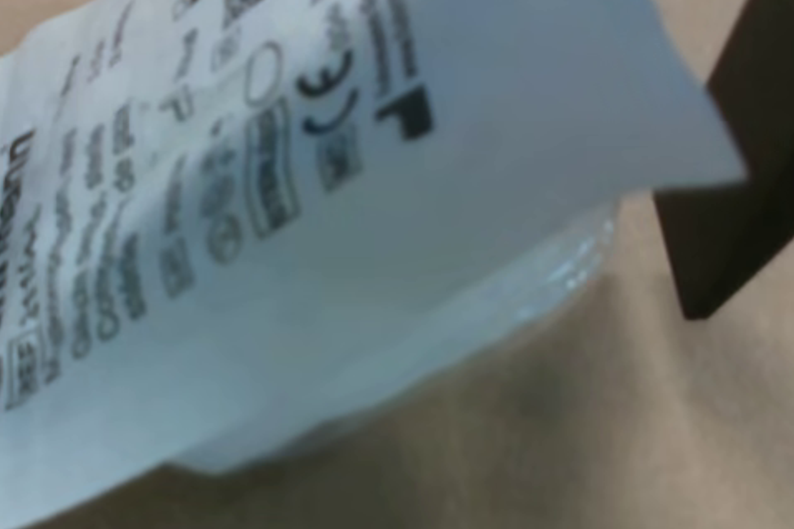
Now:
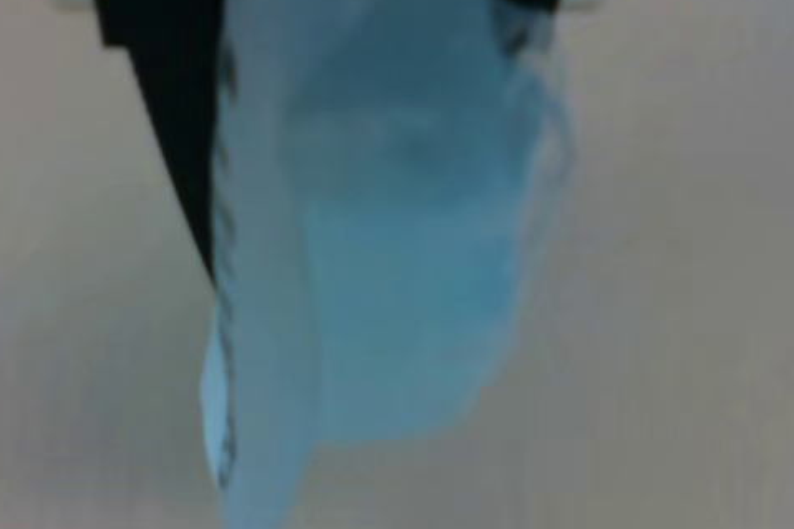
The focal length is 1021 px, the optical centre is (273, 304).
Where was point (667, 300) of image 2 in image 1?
out of view
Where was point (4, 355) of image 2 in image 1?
out of view
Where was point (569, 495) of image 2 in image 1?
out of view
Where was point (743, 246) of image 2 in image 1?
out of view
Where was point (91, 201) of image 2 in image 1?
out of view
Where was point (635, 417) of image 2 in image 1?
out of view
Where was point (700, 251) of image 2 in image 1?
out of view
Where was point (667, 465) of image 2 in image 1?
out of view
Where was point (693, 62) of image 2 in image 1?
out of view
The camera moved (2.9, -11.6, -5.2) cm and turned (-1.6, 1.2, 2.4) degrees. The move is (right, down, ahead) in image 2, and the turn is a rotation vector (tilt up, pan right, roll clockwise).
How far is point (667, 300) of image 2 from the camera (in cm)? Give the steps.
Match in image 1: out of view, so can't triangulate
Depth by eye: about 25.5 cm
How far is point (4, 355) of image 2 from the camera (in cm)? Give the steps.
Match in image 1: out of view, so can't triangulate
Depth by eye: about 23.8 cm
